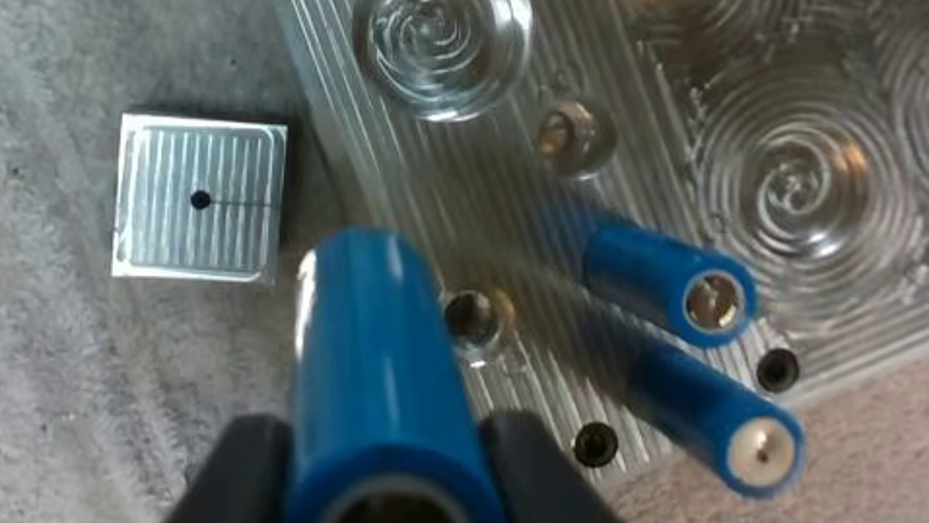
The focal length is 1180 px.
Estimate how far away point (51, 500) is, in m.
0.314
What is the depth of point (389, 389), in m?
0.097
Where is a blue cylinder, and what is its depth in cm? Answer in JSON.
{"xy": [395, 518], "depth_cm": 8.7}
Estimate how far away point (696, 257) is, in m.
0.226
